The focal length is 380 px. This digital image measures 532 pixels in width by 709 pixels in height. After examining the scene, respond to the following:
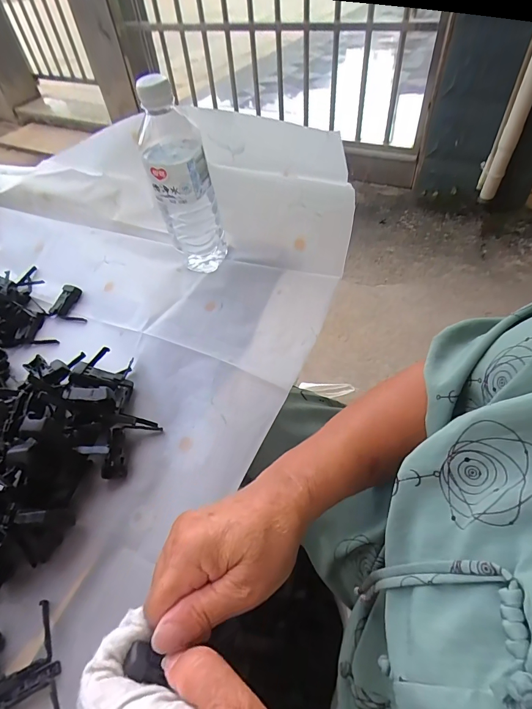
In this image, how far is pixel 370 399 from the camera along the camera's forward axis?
32.2 cm

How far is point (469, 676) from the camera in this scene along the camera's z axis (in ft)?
0.56

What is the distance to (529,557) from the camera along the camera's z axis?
0.18 metres

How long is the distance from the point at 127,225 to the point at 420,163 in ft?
4.16

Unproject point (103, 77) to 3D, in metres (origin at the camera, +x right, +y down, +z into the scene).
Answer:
(-0.882, -1.506, 2.047)

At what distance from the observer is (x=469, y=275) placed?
3.982 ft

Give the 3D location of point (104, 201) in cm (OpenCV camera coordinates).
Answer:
(-23.7, -22.4, 55.1)

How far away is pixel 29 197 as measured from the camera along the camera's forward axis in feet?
2.00

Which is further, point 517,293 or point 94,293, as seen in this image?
point 517,293

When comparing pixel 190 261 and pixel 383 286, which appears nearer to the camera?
pixel 190 261

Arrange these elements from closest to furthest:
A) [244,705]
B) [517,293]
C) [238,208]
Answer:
[244,705] < [238,208] < [517,293]

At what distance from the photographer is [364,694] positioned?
0.901 ft

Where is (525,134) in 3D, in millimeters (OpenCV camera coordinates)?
(785, -665, 1140)

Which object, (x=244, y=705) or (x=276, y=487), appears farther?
(x=276, y=487)

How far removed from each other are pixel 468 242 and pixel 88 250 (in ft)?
4.08

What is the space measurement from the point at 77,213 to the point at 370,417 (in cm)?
55.1

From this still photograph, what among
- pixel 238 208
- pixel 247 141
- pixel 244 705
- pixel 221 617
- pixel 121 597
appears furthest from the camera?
pixel 238 208

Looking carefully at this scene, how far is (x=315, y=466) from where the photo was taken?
0.27 metres

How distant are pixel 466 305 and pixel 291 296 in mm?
907

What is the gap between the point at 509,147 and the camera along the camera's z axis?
3.851 ft

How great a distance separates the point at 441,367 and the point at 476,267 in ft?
3.69

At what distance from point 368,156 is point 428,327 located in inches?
34.92

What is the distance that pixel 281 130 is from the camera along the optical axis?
1.186 ft
